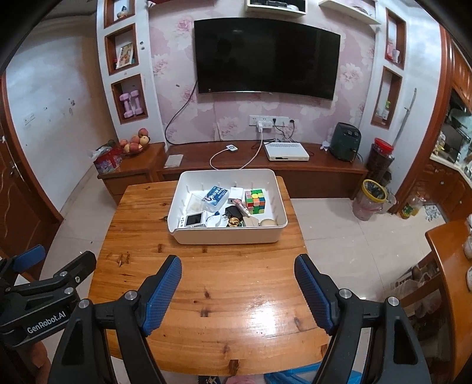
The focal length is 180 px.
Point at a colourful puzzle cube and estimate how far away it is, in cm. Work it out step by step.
Location: (255, 201)
Edge pixels: (245, 201), (265, 201)
Apparent size = 265 − 245 = 20 px
Real size ≈ 5.9 cm
Distance = focal length × real size ÷ apparent size = 180 × 5.9 ÷ 20 = 53.1 cm
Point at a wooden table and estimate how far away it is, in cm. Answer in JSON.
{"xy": [206, 284], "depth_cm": 41.3}
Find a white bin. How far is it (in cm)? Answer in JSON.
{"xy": [227, 236], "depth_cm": 45.1}
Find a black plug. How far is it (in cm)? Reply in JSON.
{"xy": [233, 211], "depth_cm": 53.8}
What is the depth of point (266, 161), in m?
1.269
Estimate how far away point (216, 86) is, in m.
1.075
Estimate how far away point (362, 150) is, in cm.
139.4
